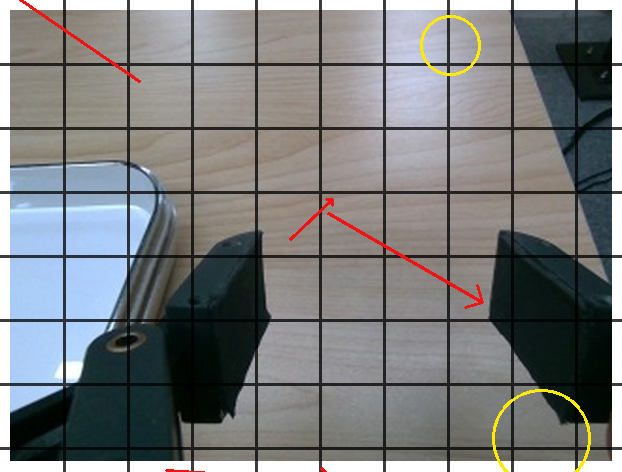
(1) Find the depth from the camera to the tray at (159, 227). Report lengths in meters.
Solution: From the lens, the tray at (159, 227) is about 0.150 meters away.
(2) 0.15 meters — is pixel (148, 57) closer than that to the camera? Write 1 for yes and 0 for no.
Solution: 0
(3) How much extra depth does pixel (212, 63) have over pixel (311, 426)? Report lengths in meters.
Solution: The camera's distance to pixel (212, 63) is greater than its distance to pixel (311, 426) by 0.135 meters.
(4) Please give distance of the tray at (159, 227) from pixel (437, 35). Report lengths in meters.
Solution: In the real scene, the tray at (159, 227) and pixel (437, 35) are separated by 0.205 meters, point to point.
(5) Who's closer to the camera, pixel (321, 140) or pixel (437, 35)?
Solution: Of the two, pixel (321, 140) and pixel (437, 35), the one nearest the camera is pixel (321, 140).
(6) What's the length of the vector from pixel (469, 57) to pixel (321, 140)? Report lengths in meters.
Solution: The real-world distance between pixel (469, 57) and pixel (321, 140) is approximately 0.106 meters.
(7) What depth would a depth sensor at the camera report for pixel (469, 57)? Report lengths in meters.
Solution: In this image, the depth of pixel (469, 57) is roughly 0.229 meters.
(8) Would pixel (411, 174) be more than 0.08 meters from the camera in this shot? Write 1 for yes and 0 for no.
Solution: 1
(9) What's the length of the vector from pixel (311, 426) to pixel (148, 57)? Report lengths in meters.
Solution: Going straight from pixel (311, 426) to pixel (148, 57) covers 0.255 meters.
